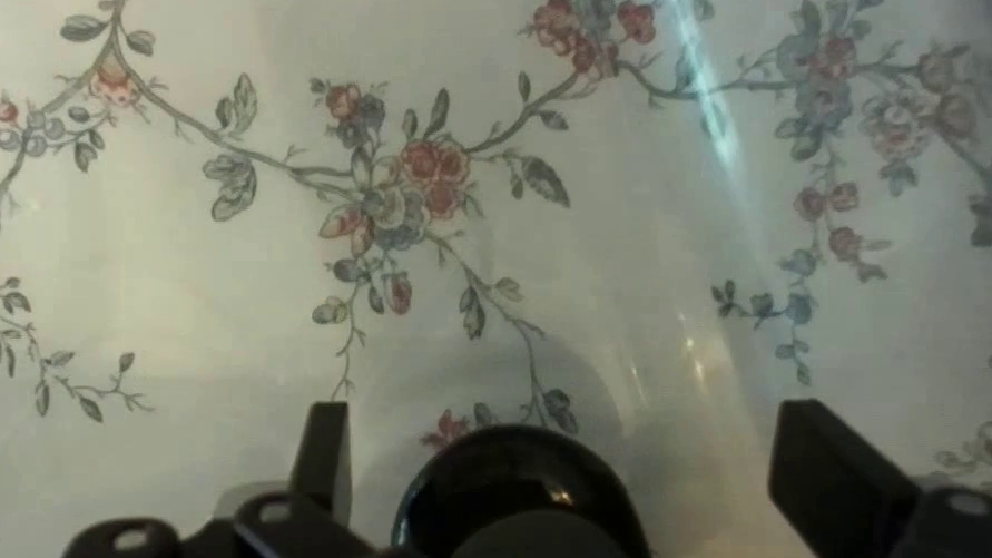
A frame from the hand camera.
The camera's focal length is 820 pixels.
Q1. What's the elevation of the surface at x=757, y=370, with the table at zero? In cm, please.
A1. 0.0

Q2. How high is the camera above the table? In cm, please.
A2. 18.4

